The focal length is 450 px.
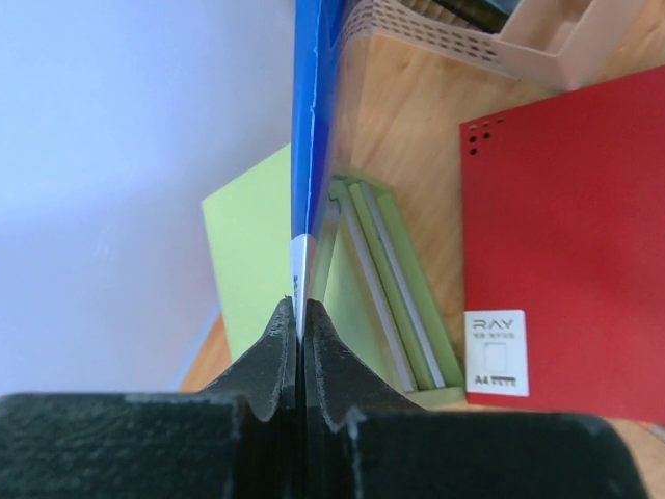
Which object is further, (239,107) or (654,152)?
(239,107)

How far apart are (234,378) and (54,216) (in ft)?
1.77

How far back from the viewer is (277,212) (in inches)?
17.25

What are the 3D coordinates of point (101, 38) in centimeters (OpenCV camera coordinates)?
(-24.1, -21.9, 45.2)

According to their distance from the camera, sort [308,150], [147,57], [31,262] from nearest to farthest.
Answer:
[308,150] < [147,57] < [31,262]

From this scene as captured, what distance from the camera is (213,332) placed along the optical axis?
2.504ft

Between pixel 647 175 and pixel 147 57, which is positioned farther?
pixel 147 57

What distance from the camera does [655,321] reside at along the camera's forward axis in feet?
1.25

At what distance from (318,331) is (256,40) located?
0.54 m

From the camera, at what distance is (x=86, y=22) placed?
1.428 feet

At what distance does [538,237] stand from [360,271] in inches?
7.18

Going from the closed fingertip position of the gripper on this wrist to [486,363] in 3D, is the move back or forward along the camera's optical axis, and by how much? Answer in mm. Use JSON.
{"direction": "forward", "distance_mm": 301}

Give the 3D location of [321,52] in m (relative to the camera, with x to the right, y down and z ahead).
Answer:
(-0.003, -0.054, 0.122)

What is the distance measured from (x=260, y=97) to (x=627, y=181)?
43.5 centimetres

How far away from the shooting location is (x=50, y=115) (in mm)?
457

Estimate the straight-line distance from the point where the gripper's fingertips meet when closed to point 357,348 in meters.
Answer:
0.22

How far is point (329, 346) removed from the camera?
0.10m

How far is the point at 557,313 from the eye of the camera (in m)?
0.42

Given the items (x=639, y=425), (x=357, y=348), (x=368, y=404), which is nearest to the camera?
(x=368, y=404)

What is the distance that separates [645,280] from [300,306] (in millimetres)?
380

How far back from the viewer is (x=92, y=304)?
23.95 inches

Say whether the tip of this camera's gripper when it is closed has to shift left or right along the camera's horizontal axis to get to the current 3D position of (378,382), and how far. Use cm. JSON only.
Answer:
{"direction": "right", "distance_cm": 1.9}

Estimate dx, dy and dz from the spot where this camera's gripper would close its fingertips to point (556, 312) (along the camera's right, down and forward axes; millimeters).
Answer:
(216, 39, 275)

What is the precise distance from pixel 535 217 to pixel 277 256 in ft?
0.84

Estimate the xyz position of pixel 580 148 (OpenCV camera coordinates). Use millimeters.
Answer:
(236, -97, 441)

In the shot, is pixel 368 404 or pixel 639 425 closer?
pixel 368 404

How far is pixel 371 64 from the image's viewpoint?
0.65 metres
